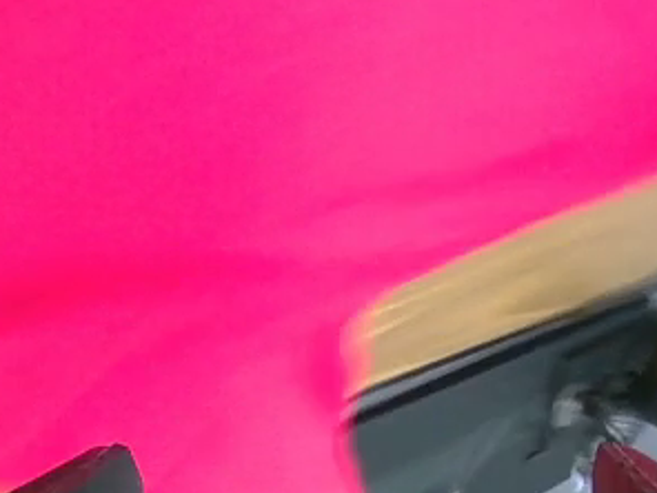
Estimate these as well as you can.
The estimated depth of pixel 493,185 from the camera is 408 mm.
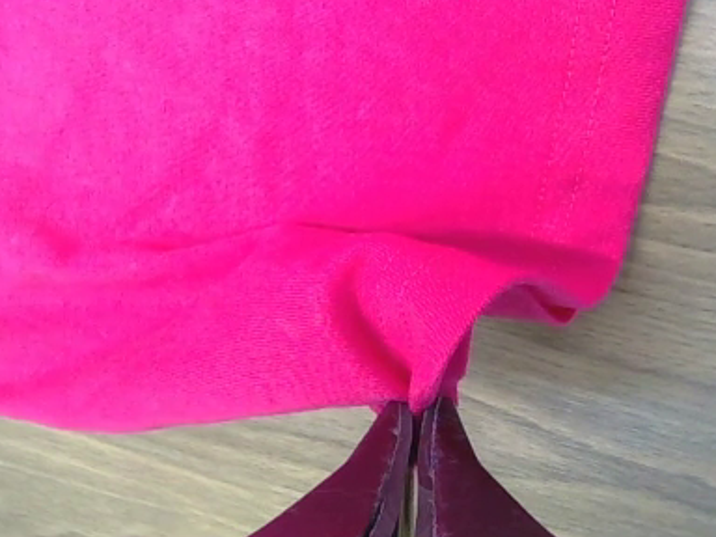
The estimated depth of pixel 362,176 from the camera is 178 mm.
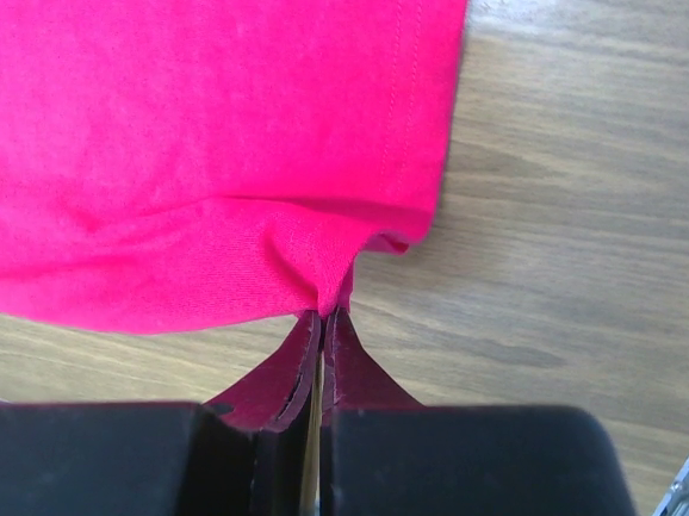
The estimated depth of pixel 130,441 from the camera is 32 mm.
